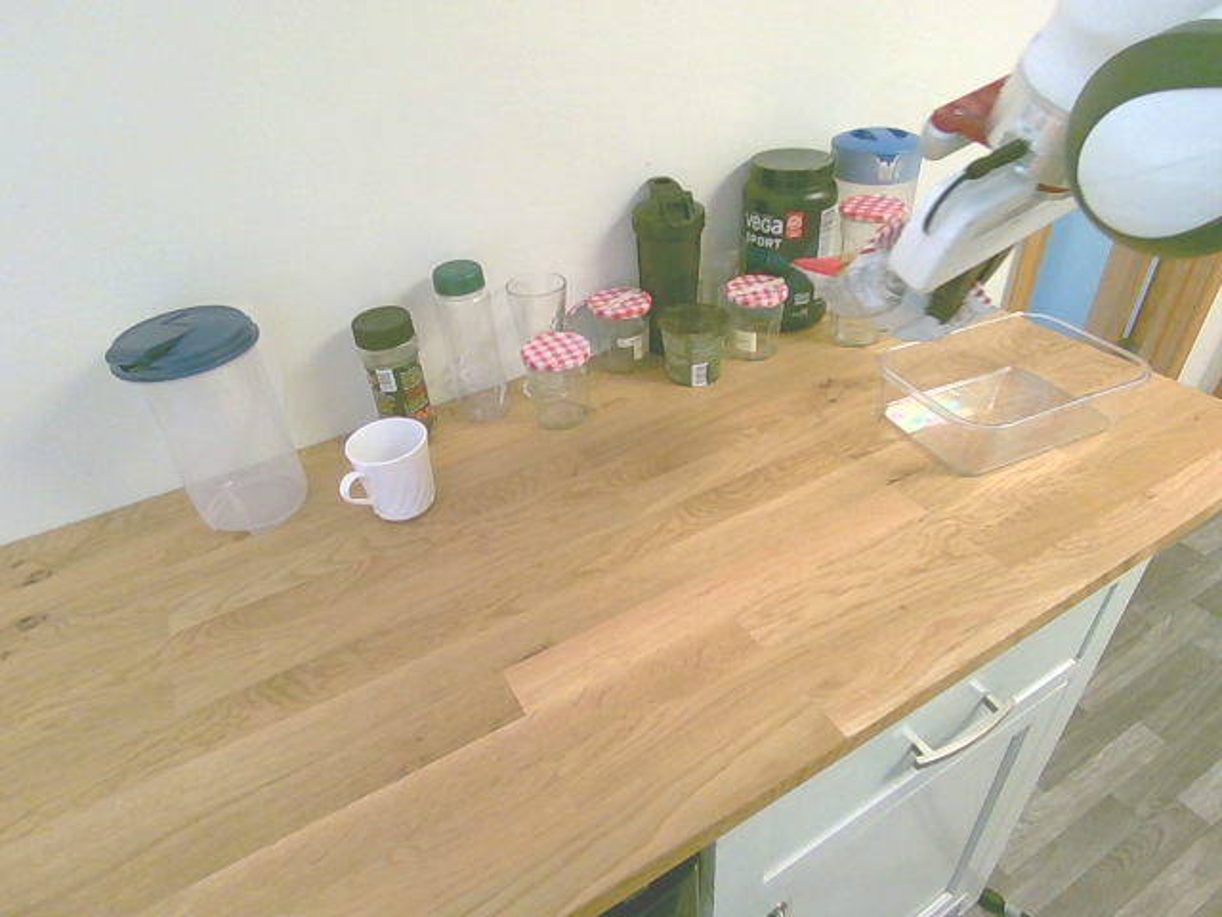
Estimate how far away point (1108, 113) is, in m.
0.334
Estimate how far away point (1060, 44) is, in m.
0.424
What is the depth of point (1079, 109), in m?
0.351
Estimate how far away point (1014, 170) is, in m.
0.476
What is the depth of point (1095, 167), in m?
0.347
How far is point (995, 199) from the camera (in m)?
0.465
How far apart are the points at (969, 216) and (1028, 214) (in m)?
0.079
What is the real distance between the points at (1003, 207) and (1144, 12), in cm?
11.9
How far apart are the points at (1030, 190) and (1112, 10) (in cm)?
11.0
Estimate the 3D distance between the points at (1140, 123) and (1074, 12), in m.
0.132
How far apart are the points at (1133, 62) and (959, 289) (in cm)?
28.6
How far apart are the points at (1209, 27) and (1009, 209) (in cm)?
17.6
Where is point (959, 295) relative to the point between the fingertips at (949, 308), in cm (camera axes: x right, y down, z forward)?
-0.7, -0.4, -3.3
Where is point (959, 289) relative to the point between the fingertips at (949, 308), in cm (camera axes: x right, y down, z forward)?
-0.9, -0.8, -3.8
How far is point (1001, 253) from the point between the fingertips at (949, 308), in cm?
7.9
